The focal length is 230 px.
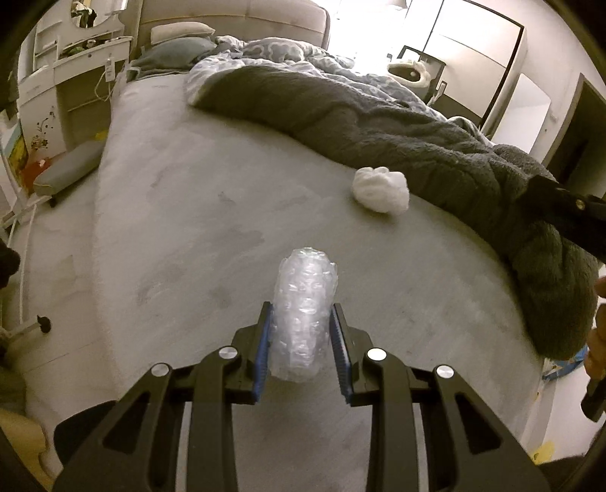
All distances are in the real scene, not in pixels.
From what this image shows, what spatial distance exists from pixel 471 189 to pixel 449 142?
159 mm

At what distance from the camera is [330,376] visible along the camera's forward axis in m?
0.127

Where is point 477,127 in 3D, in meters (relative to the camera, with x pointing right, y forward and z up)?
(1.445, 1.280, 1.010)

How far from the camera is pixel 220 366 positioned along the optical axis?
6.8 cm

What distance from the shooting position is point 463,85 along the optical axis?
118.0 cm

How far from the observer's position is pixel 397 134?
31.5cm

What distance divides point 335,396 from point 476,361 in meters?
0.141

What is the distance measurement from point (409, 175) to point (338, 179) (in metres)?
0.104

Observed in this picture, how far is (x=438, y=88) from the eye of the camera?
4.368ft

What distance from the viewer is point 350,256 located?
0.193 m

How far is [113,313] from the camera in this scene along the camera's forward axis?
0.406 feet

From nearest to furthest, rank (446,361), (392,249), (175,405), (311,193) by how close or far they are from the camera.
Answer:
(175,405) < (446,361) < (392,249) < (311,193)

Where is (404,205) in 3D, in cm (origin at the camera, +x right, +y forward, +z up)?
(10.9, 22.4, 4.8)

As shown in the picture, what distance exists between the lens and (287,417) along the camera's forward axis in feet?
0.348

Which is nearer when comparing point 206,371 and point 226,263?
point 206,371

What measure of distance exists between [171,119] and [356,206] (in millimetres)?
342

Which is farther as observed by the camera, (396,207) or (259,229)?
(396,207)
